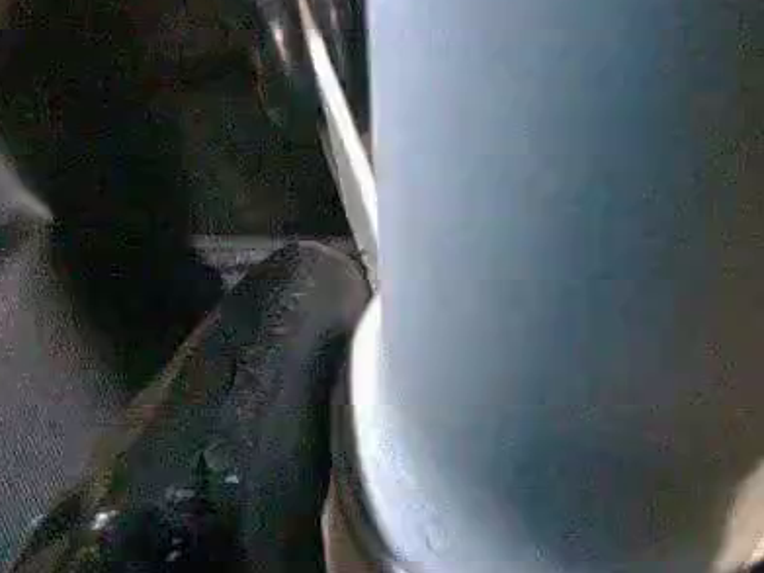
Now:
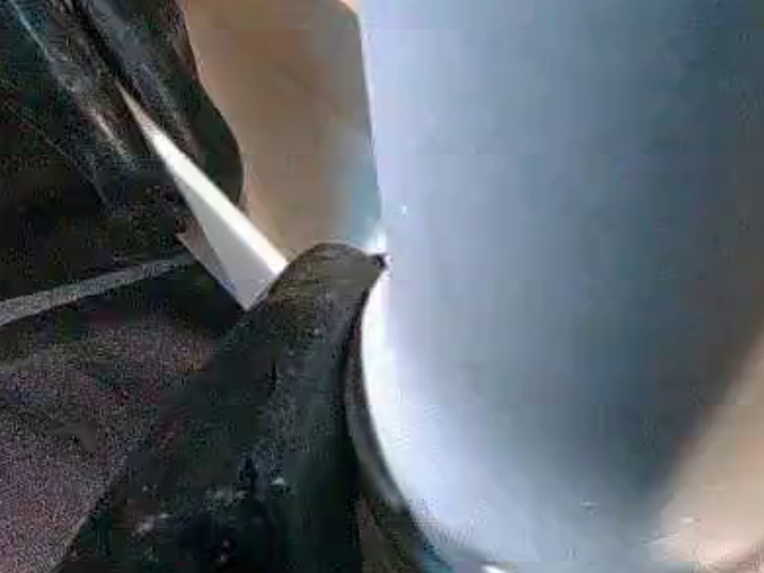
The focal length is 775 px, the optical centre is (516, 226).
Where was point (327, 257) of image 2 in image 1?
on the gripper
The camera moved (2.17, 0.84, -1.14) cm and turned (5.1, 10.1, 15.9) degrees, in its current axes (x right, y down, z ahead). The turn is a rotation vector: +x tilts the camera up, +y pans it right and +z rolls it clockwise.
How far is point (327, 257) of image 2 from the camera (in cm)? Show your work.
In image 1: it moves with the camera, so can't triangulate
Estimated depth ≈ 9.2 cm
